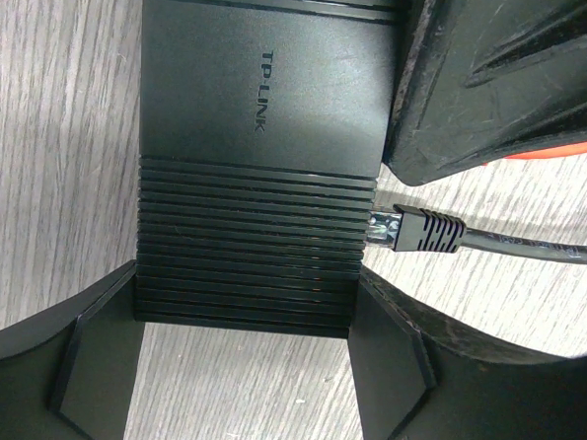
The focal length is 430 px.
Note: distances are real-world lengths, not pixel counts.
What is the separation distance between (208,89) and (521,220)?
12.4cm

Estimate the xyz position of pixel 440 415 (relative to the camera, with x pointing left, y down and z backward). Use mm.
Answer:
(-23, 31, -71)

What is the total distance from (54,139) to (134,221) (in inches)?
1.43

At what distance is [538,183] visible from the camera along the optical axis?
0.160m

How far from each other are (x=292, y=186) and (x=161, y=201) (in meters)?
0.036

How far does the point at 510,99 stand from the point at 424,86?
0.019 m

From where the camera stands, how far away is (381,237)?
133mm

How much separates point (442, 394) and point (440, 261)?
10.1cm

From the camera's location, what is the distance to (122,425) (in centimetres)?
11.3

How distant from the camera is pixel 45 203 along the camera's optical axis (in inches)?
5.26

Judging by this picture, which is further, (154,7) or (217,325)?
(217,325)

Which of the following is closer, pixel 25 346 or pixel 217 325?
pixel 25 346

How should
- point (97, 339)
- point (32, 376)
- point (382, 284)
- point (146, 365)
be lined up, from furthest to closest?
point (146, 365) > point (382, 284) > point (97, 339) > point (32, 376)

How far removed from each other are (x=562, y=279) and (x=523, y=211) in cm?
3.6

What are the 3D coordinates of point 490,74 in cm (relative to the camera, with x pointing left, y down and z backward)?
(-4.2, -3.1, -9.4)

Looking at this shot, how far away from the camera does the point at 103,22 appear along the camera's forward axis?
120 mm

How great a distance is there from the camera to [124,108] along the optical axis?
0.128m

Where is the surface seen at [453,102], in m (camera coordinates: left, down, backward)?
(-0.036, -0.027, -0.101)

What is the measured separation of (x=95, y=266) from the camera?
0.144m

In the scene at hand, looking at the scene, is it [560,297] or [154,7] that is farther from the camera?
[560,297]

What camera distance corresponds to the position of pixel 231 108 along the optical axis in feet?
0.351

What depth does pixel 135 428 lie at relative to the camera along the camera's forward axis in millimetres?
169

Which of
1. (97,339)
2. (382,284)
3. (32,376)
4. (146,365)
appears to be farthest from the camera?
(146,365)
